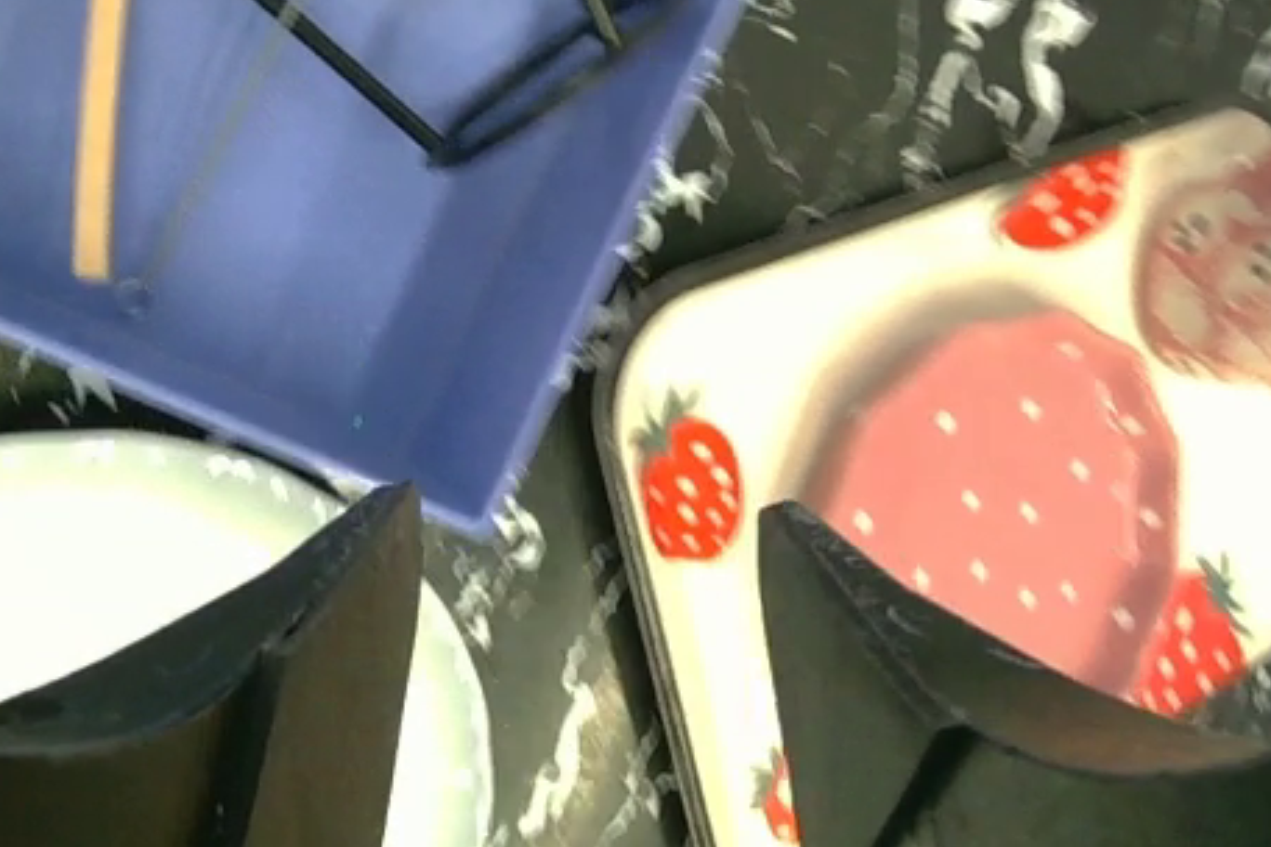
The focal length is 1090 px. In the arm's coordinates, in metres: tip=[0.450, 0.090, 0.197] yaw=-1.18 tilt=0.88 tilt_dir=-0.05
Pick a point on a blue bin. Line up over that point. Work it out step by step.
Blue bin: at (366, 310)
Where the gripper would land: (311, 393)
Offset right in the image ≈ 0.015 m
Offset up in the image ≈ 0.023 m
Image right, in the arm's axes = (cos(yaw), sin(yaw)) = (cos(-1.18), sin(-1.18)) = (0.381, -0.925)
Image up, in the arm's axes = (-sin(yaw), cos(yaw)) = (0.925, 0.381)
Move = offset right · image right + offset up · image up = 0.015 · (0.381, -0.925) + 0.023 · (0.925, 0.381) = (0.027, -0.005) m
Goal = tip + move = (0.450, 0.090) + (0.027, -0.005) = (0.477, 0.085) m
Distance to move = √(0.027² + (-0.005)²) = 0.027 m
Lined up before moving (within 0.02 m)? 0.027 ≥ 0.02, so no
